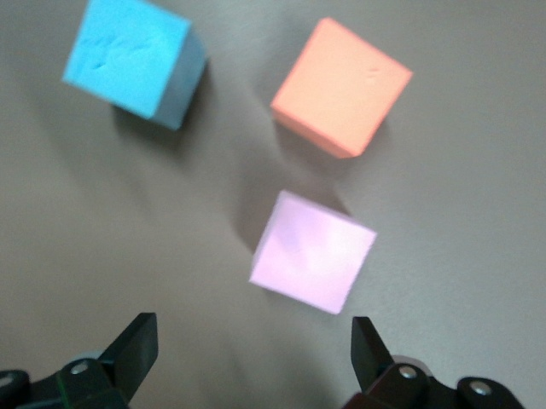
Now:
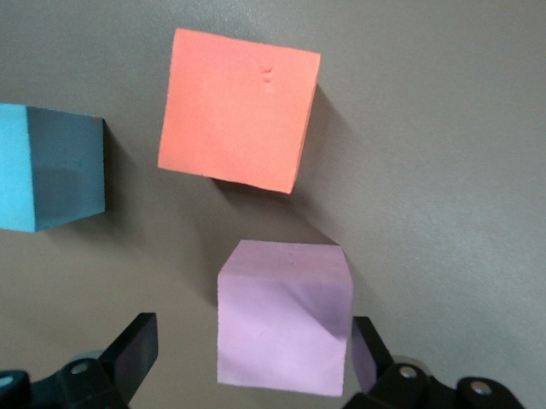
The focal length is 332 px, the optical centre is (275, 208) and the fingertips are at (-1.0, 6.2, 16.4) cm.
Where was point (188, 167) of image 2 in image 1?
[297, 111]
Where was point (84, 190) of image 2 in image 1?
[179, 105]
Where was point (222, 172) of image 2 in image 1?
[318, 123]
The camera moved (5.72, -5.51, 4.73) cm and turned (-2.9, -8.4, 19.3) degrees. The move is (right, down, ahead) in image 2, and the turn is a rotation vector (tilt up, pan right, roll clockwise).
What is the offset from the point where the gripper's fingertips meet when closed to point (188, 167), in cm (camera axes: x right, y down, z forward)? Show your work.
Match in image 1: (297, 111)
Lens distortion: small
Corrected for the turn = (297, 111) rotated by (2.9, 8.4, -19.3) degrees = (309, 81)
Parallax in x = 309 - 188 = 121 px
Pixels from centre = 309 - 275 = 34 px
Depth = (focal length * move right - pixels from centre * move ahead) / parallax = (332 * 5.72 - 34 * 4.73) / 121 = (1899.04 - 160.82) / 121 = 1738.22 / 121 = 14.4 cm
Right of the camera = (x - centre x) * depth / focal length = (188 - 275) * 14.4 / 332 = -3.8 cm
Down from the camera = (y - centre y) * depth / focal length = (167 - 208) * 14.4 / 332 = -1.8 cm
Offset = (right, down, depth) - fingertips = (-3.8, -1.8, 14.4) - (-1.0, 6.2, 16.4) = (-2.8, -8.0, -2.0) cm
Is that point where the fingertips would close? no
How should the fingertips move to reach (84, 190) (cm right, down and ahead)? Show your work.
Match in image 1: (179, 105)
Lens distortion: small
Corrected for the turn = (179, 105) rotated by (2.9, 8.4, -19.3) degrees = (198, 120)
Parallax in x = 198 - 84 = 114 px
Pixels from centre = 198 - 275 = -77 px
Depth = (focal length * move right - pixels from centre * move ahead) / parallax = (332 * 5.72 - (-77) * 4.73) / 114 = (1899.04 - (-364.21)) / 114 = 2263.25 / 114 = 19.9 cm
Right of the camera = (x - centre x) * depth / focal length = (84 - 275) * 19.9 / 332 = -11.4 cm
Down from the camera = (y - centre y) * depth / focal length = (190 - 208) * 19.9 / 332 = -1.1 cm
Offset = (right, down, depth) - fingertips = (-11.4, -1.1, 19.9) - (-1.0, 6.2, 16.4) = (-10.4, -7.3, 3.5) cm
Is that point where the fingertips would close? no
